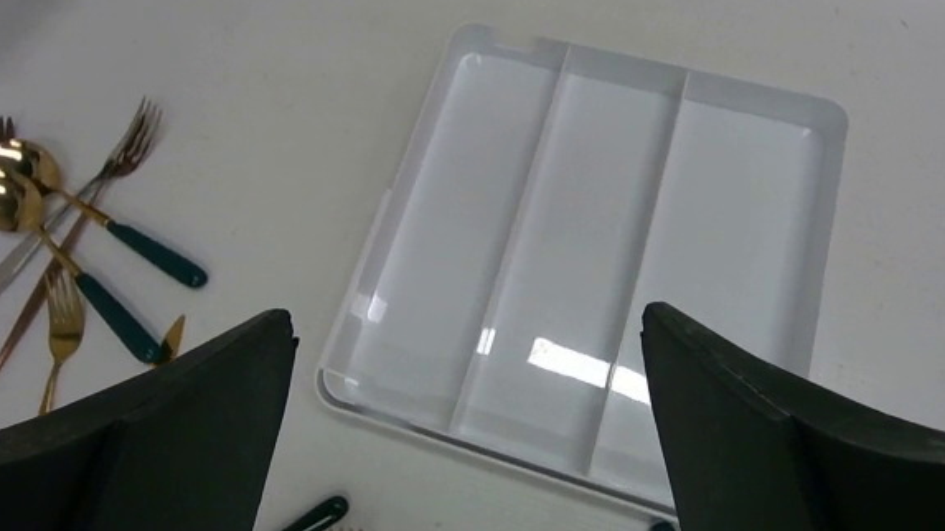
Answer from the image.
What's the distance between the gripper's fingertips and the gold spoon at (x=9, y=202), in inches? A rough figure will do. 17 inches.
